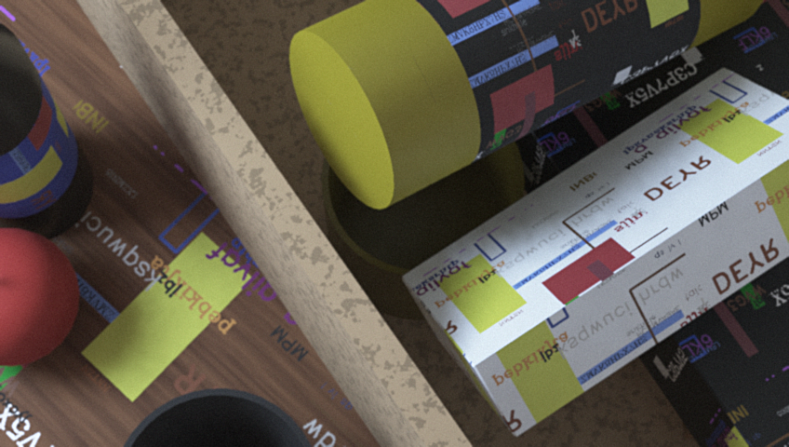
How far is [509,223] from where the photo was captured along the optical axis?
0.63 m

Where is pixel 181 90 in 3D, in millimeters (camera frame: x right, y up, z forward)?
(-84, 52, 583)

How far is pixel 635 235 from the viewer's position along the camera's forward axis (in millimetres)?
573

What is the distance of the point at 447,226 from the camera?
737 millimetres

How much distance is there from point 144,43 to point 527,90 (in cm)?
15.7

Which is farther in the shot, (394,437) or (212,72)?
(212,72)

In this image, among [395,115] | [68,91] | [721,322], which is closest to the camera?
[395,115]

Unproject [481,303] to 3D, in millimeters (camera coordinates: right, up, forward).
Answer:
(35, -32, 587)

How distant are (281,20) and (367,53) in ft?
0.78

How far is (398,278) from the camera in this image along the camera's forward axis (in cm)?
65.8

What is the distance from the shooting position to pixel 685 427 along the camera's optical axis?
0.70 meters

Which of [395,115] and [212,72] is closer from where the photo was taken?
[395,115]

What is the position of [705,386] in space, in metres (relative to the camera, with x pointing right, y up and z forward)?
(0.130, -0.068, 0.617)

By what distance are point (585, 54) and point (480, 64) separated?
47mm

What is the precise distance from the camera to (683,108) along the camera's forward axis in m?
0.63

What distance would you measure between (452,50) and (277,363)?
23.0cm

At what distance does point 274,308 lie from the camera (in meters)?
0.73

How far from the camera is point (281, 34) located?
0.77 metres

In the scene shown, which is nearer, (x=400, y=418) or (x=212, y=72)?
(x=400, y=418)

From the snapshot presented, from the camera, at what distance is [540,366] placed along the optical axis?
0.56 metres

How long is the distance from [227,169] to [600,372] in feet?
0.55

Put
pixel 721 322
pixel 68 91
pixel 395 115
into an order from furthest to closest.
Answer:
1. pixel 68 91
2. pixel 721 322
3. pixel 395 115

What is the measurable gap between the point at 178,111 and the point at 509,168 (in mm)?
156
